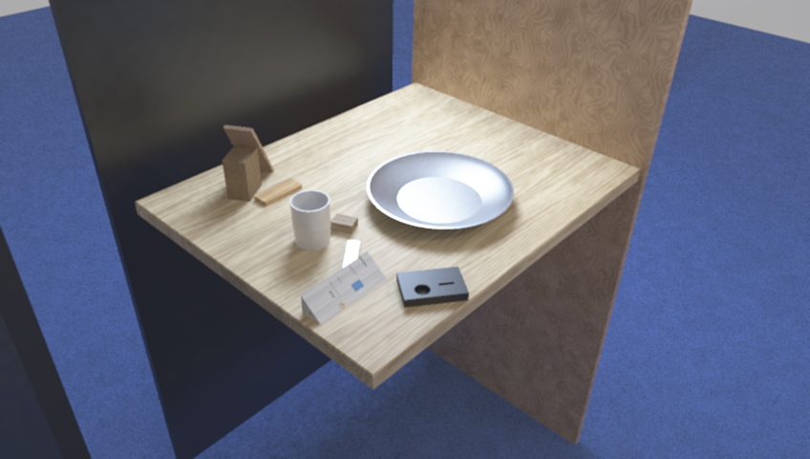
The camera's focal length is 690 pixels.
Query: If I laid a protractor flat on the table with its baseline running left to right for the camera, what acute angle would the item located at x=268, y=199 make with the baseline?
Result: Around 49 deg
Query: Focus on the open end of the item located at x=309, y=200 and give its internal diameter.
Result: Around 6.0 cm
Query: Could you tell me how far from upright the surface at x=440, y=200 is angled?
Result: Around 90 deg
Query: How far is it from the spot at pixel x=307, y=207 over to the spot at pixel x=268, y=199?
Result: Around 12.3 cm
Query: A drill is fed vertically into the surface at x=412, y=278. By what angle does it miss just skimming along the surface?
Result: Around 90 deg
